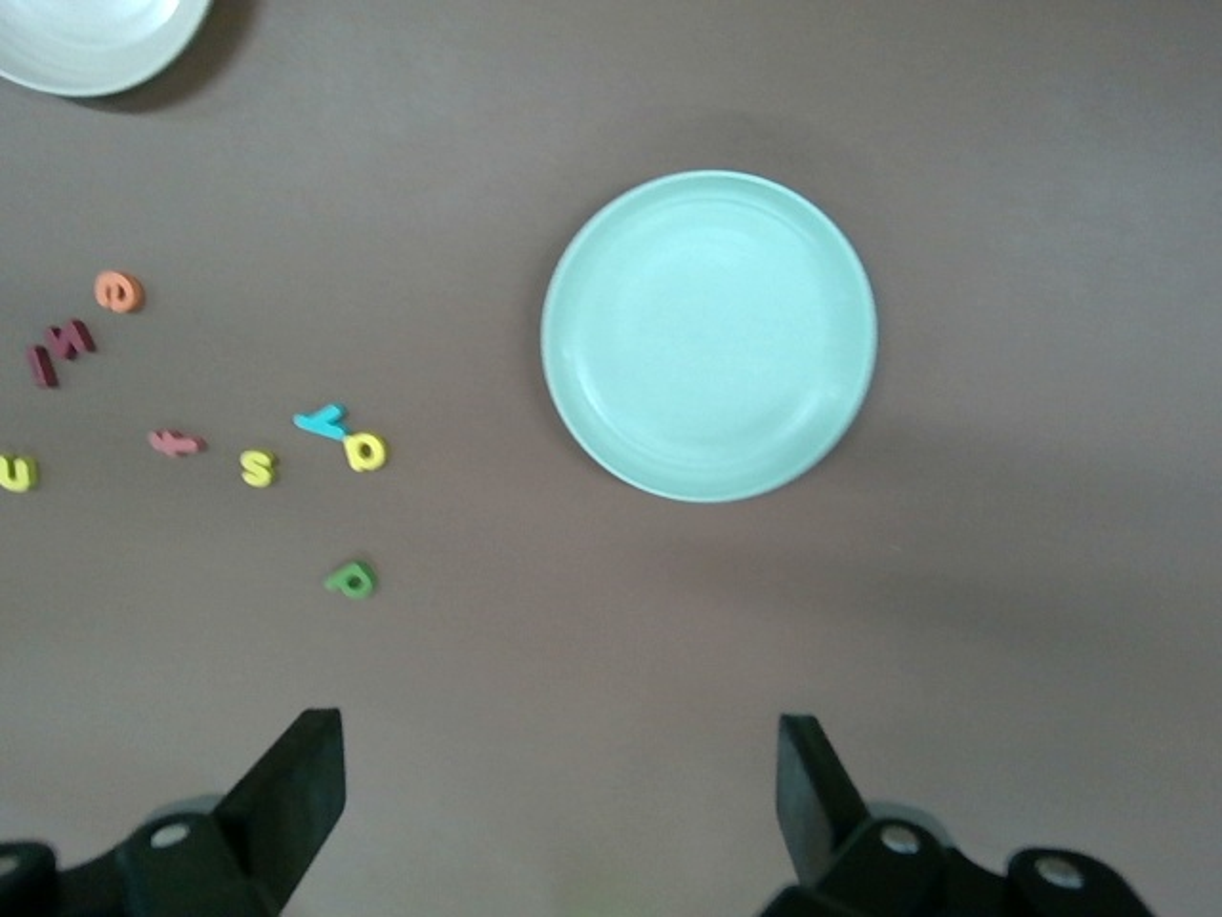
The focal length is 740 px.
Compared to the yellow letter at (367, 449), is the blue plate at (711, 333) more to the left or to the right in this photo?
a) right b) left
Answer: a
Is the blue plate at (711, 333) too wide to fit between gripper fingers that open to 8cm?
a) No b) Yes
Answer: b
